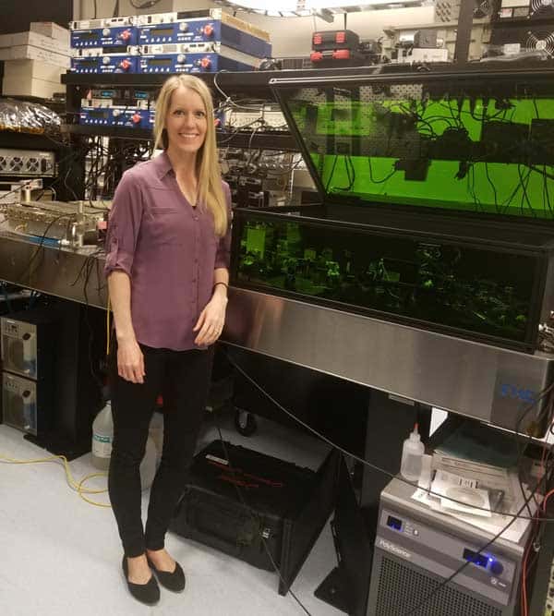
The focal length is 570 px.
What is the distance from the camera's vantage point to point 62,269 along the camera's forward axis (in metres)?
2.13

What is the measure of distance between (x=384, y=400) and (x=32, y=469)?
1.43 metres

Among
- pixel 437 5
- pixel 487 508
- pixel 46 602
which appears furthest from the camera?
pixel 437 5

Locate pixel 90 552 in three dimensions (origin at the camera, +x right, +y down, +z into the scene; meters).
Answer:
(-0.58, 0.77, 1.77)

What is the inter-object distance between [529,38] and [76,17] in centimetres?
304

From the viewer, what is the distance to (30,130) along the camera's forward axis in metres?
2.80

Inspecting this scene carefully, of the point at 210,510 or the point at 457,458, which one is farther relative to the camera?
the point at 210,510

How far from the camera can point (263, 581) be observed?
1.72m

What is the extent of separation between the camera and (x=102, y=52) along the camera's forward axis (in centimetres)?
238

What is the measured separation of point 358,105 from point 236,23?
0.86 meters

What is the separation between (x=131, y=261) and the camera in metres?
1.39

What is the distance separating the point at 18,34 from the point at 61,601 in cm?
283

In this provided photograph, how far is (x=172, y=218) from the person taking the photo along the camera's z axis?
1398mm

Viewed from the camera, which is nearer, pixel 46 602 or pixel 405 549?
pixel 405 549

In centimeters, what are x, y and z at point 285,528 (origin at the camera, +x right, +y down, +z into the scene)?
(3, 65, 168)

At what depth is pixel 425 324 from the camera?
4.51ft

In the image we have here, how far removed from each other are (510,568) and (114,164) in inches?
97.1

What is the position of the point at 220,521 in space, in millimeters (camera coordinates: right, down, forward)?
(-179, 671, 1783)

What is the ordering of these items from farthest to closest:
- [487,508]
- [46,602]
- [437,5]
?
[437,5] → [46,602] → [487,508]

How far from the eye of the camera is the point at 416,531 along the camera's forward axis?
49.6 inches

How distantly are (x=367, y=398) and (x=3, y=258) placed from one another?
1604 mm

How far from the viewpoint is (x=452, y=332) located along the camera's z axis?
1.33 m
